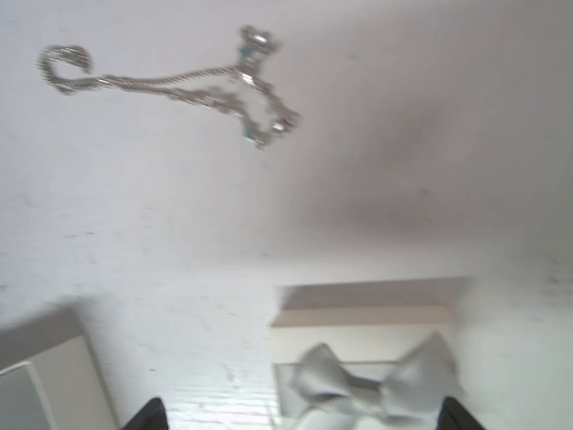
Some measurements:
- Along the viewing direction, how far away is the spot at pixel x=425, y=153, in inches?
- Around 5.7 in
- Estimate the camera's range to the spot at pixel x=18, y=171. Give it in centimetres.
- Around 19.9 cm
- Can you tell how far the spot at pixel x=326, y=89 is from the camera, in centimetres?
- Around 15.4 cm
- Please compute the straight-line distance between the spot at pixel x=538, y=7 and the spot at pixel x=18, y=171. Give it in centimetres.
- Around 26.0 cm
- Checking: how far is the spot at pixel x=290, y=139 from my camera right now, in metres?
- Around 0.159 m
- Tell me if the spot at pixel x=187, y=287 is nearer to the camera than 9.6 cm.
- No
